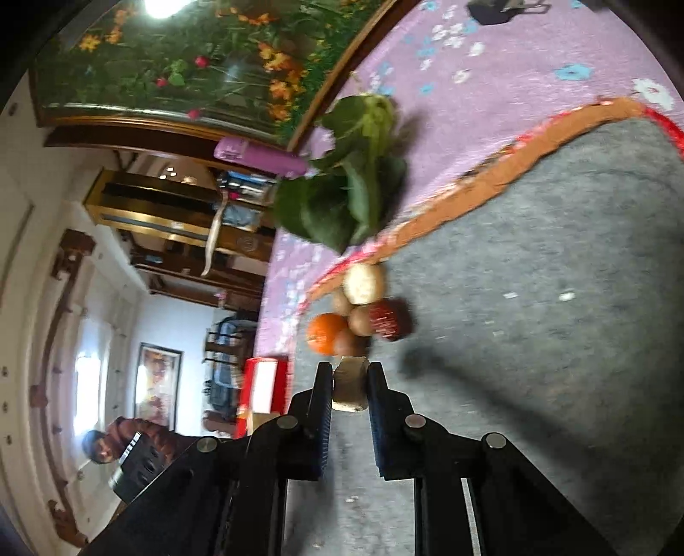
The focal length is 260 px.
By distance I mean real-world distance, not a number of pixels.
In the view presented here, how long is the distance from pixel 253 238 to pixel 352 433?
1211mm

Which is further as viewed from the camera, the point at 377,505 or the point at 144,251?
the point at 144,251

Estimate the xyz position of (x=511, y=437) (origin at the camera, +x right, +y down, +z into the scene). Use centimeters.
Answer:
(7.2, 5.7, 8.7)

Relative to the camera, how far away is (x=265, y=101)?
108.5 cm

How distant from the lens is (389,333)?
160 millimetres

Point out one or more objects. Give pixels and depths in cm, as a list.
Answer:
- pale chunk (351,385): 11.8 cm

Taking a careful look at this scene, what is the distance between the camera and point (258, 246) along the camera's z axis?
1244 millimetres

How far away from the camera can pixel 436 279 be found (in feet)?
0.49

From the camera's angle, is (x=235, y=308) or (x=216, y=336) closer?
(x=216, y=336)

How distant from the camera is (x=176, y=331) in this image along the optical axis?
4701 mm

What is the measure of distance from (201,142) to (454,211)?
1.92 m

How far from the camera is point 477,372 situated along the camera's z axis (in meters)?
0.11

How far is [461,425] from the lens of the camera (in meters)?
0.11

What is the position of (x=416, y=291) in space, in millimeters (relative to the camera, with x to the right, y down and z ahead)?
(46, -8, 164)

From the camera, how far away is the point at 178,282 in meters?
4.49

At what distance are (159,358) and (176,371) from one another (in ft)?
1.51

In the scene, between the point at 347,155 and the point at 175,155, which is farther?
the point at 175,155

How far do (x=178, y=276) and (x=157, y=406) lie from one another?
9.123 feet
